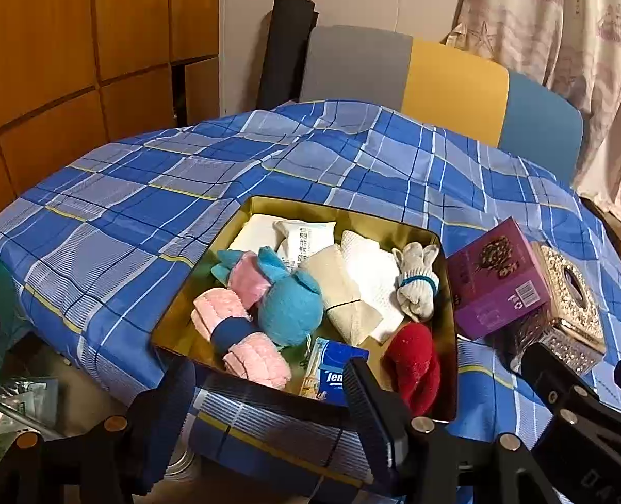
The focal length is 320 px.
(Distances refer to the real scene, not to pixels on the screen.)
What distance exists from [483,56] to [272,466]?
142.9cm

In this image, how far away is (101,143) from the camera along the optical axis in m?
0.805

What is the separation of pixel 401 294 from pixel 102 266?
15.03 inches

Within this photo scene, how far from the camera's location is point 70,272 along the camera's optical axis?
34.1 cm

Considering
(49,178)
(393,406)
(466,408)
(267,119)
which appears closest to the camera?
(393,406)

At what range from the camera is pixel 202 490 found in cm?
56.7

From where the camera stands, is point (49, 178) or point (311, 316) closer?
point (311, 316)

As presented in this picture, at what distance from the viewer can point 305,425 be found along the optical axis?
0.251 m

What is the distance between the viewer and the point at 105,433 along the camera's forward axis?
0.191 ft

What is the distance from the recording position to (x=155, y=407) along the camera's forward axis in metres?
0.073

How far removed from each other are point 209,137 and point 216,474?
85.0 cm

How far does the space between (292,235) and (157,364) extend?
0.695 feet

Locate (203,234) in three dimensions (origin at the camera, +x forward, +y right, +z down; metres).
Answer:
(0.431, -0.150, -0.026)

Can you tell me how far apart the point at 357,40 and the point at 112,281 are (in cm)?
110.8

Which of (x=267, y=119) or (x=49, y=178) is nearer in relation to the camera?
(x=49, y=178)

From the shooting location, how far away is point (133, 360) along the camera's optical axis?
10.76 inches

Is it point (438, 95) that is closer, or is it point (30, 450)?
point (30, 450)

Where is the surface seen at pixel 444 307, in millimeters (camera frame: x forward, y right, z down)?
(326, 150, 58)

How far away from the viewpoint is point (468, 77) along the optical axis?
0.897 m

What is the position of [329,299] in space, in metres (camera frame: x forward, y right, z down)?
(0.314, 0.020, 0.047)

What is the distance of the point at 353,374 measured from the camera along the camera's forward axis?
0.101m

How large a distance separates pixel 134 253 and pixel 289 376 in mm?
283

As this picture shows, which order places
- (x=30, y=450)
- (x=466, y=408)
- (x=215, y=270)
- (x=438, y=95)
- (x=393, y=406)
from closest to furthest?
(x=30, y=450), (x=393, y=406), (x=466, y=408), (x=215, y=270), (x=438, y=95)
